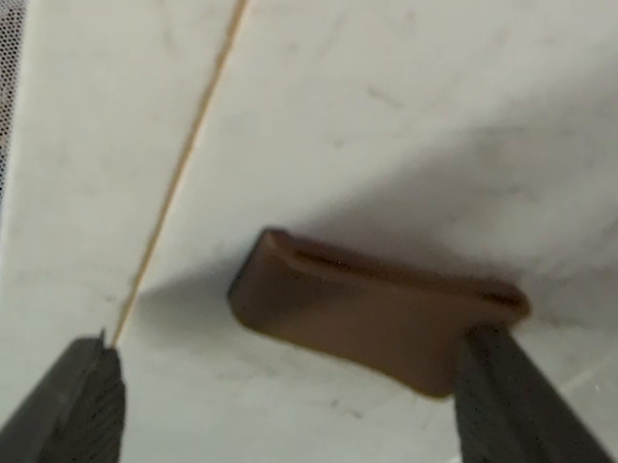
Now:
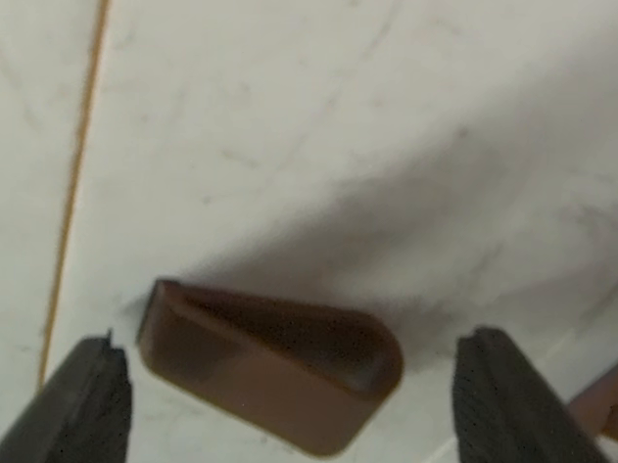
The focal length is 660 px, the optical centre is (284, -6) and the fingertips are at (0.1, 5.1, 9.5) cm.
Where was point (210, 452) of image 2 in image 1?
[274, 414]
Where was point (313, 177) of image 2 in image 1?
[459, 122]
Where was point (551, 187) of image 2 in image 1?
out of view
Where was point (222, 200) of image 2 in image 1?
[355, 143]
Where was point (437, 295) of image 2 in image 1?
[558, 256]
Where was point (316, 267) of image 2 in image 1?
[436, 222]
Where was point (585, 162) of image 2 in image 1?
out of view
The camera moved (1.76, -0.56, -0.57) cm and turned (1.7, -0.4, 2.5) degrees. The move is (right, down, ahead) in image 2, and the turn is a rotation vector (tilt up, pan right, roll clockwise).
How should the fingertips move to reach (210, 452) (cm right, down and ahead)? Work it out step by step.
Same point in image 1: (274, 414)
Lens distortion: small
Corrected for the turn = (274, 414) rotated by (-1.7, 0.4, -2.5) degrees = (298, 442)
Disparity in x = 298 - 210 = 88 px
Pixels from centre = 298 - 284 = 14 px
Depth = (focal length × move right - pixels from centre × move ahead) / disparity = (660 × 1.76 - 14 × (-0.57)) / 88 = (1161.6 - (-7.98)) / 88 = 1169.58 / 88 = 13.3 cm
Right of the camera ≈ -1.5 cm
Down from the camera ≈ 8.6 cm
From the fingertips = (right, down, depth) - fingertips = (-1.5, 8.6, 13.3) - (0.1, 5.1, 9.5) = (-1.6, 3.5, 3.8) cm
Between the fingers? no
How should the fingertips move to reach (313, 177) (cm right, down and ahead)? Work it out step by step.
Same point in image 1: (459, 122)
Lens distortion: small
Corrected for the turn = (459, 122) rotated by (-1.7, 0.4, -2.5) degrees = (471, 135)
Disparity in x = 471 - 313 = 158 px
Pixels from centre = 471 - 284 = 187 px
Depth = (focal length × move right - pixels from centre × move ahead) / disparity = (660 × 1.76 - 187 × (-0.57)) / 158 = (1161.6 - (-106.59)) / 158 = 1268.19 / 158 = 8.0 cm
Right of the camera = (x - centre x) × depth / focal length = (313 - 284) × 8.0 / 660 = 0.4 cm
Down from the camera = (y - centre y) × depth / focal length = (177 - (-6)) × 8.0 / 660 = 2.2 cm
From the fingertips = (right, down, depth) - fingertips = (0.4, 2.2, 8.0) - (0.1, 5.1, 9.5) = (0.3, -2.9, -1.5) cm
Between the fingers? no
